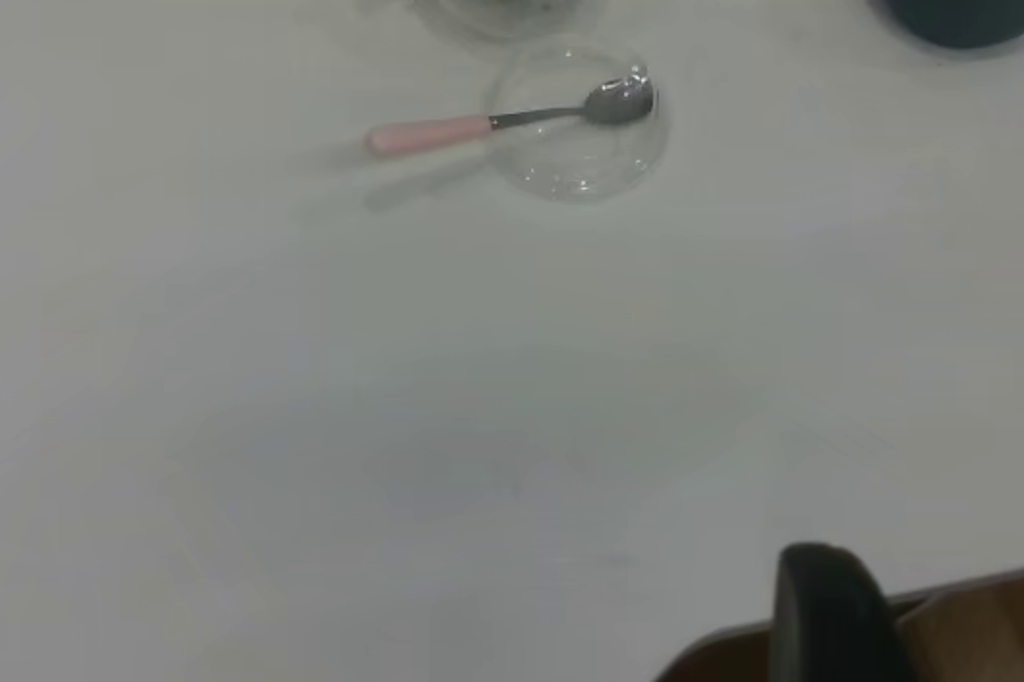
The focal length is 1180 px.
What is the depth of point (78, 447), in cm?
48.9
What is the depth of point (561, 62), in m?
0.57
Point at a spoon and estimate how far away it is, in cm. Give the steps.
Position in the image: (623, 101)
Opposite edges: (372, 152), (654, 94)
Size in pixels = √((654 − 372)² + (152 − 94)²) = 288 px
True size ≈ 13.6 cm
Distance = focal length × true size / size in pixels = 1180 × 13.6 / 288 = 55.7 cm
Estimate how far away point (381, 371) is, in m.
0.51
